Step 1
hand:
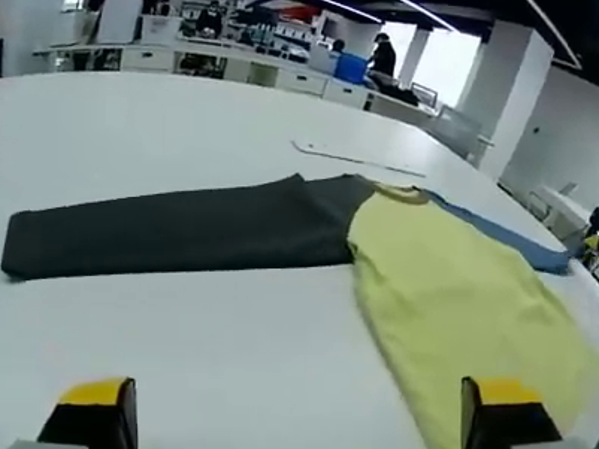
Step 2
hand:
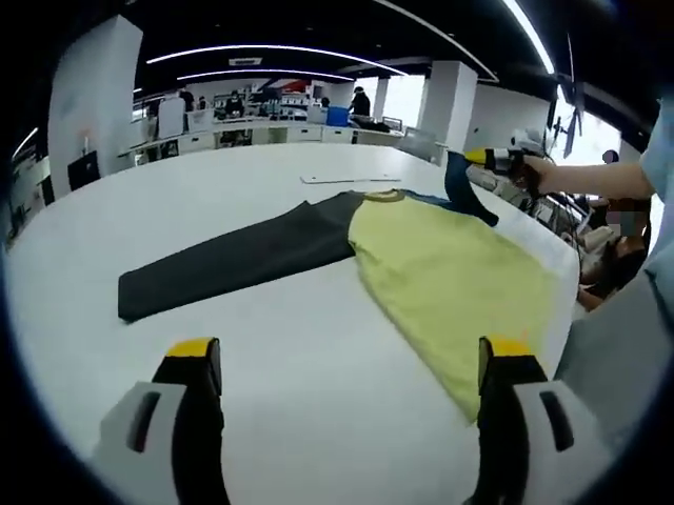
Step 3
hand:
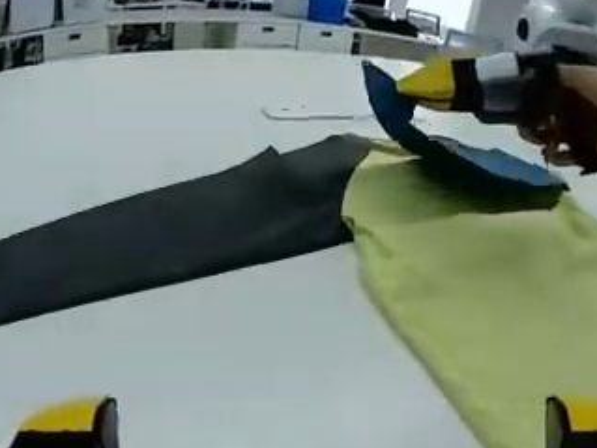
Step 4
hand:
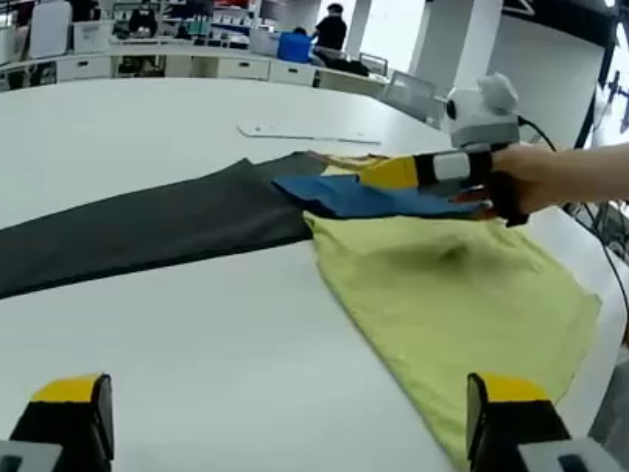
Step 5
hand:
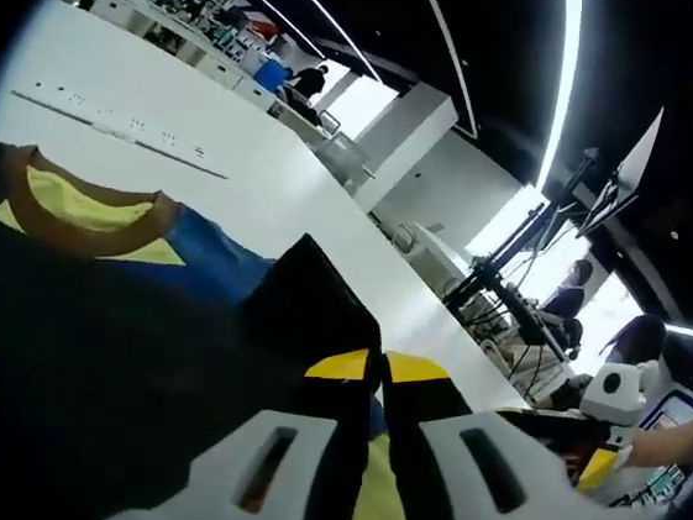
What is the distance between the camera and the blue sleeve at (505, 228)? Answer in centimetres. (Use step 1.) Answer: About 53.4 centimeters
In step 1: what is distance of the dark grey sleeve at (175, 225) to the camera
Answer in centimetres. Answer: About 26.0 centimeters
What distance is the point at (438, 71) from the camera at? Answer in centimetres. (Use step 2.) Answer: About 319.3 centimeters
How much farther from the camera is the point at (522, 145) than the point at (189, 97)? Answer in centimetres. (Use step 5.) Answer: About 285.8 centimeters
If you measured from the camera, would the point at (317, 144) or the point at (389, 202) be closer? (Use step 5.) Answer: The point at (317, 144)
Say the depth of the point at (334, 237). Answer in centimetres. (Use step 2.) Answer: About 30.8 centimeters
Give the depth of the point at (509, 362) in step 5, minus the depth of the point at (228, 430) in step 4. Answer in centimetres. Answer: 114.9 centimeters
